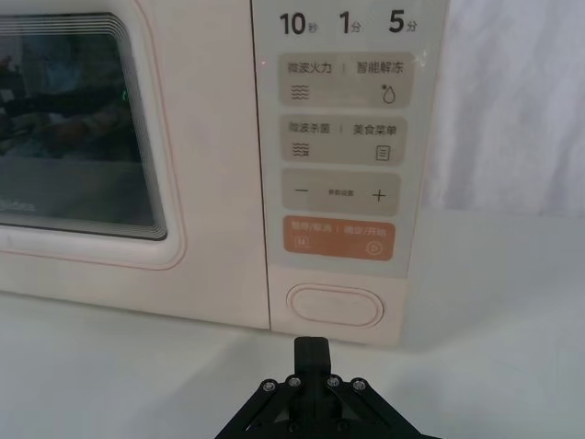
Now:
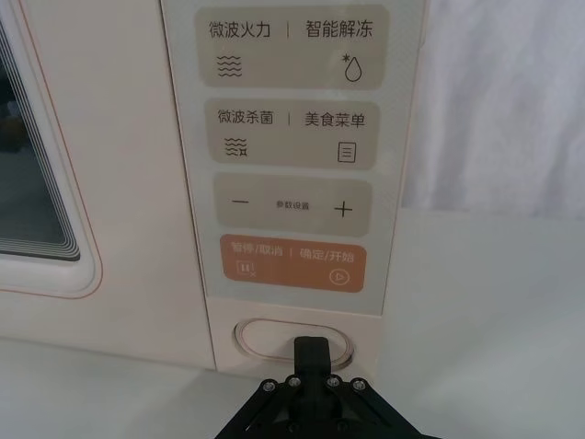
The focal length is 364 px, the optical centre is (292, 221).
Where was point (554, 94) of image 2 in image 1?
[556, 104]
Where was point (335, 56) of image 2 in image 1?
[376, 85]
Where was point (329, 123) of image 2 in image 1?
[371, 132]
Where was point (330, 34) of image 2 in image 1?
[373, 71]
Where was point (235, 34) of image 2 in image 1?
[305, 71]
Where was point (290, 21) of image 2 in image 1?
[345, 62]
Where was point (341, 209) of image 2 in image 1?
[377, 195]
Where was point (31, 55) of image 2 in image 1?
[155, 85]
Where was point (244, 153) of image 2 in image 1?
[306, 153]
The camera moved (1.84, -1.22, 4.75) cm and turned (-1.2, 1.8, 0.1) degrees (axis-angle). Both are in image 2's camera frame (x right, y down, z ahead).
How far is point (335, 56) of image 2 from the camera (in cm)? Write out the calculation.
Match in image 1: (376, 85)
Lens distortion: small
Corrected for the turn = (376, 85) rotated by (1.2, -1.8, -0.1) degrees = (364, 77)
Disparity in x = 364 - 335 = 29 px
Pixels from centre = 364 - 292 = 72 px
Depth = (focal length × move right - pixels from centre × move ahead) / disparity = (364 × 1.84 - 72 × 4.75) / 29 = (669.76 - 342) / 29 = 327.76 / 29 = 11.3 cm
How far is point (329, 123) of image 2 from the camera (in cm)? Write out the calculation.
Match in image 1: (371, 132)
Lens distortion: small
Corrected for the turn = (371, 132) rotated by (1.2, -1.8, -0.1) degrees = (359, 124)
Disparity in x = 359 - 329 = 30 px
Pixels from centre = 359 - 292 = 67 px
Depth = (focal length × move right - pixels from centre × move ahead) / disparity = (364 × 1.84 - 67 × 4.75) / 30 = (669.76 - 318.25) / 30 = 351.51 / 30 = 11.7 cm
